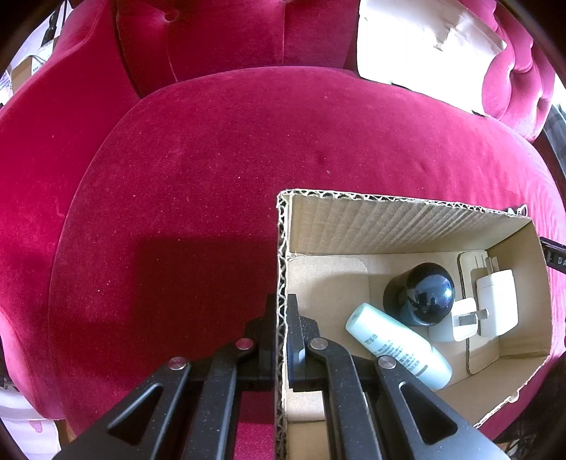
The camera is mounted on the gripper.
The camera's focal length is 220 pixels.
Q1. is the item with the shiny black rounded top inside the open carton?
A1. Yes, it's inside the carton.

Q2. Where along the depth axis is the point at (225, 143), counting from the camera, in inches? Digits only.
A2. 8.0

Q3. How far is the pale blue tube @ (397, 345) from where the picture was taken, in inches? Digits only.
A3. 4.4

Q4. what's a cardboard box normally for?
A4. storing or shipping things

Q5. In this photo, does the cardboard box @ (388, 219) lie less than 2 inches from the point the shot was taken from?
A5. No.

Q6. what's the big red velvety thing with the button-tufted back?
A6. It's an upholstered seat, like an armchair or sofa.

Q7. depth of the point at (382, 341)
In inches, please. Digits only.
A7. 4.6

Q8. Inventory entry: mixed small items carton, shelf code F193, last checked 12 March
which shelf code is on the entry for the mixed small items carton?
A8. F193

